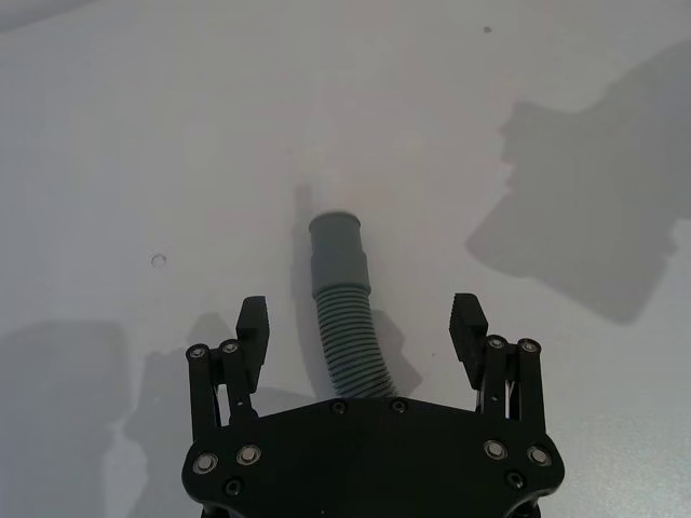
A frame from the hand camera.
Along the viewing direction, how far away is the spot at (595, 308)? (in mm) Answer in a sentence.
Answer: It's roughly 204 millimeters from the lens.
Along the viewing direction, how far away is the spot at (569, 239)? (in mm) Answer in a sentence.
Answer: It's roughly 221 millimeters from the lens.
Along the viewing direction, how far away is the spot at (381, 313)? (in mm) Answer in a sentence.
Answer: It's roughly 213 millimeters from the lens.
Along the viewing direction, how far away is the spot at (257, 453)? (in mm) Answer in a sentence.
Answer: It's roughly 103 millimeters from the lens.
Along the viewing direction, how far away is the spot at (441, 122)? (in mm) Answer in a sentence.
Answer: It's roughly 262 millimeters from the lens.
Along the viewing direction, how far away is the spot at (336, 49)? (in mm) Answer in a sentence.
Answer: It's roughly 294 millimeters from the lens.
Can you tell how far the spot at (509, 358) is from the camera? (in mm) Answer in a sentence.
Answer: That's 144 millimeters.
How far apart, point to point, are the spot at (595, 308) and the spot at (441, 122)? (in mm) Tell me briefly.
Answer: Straight line: 137 millimeters.
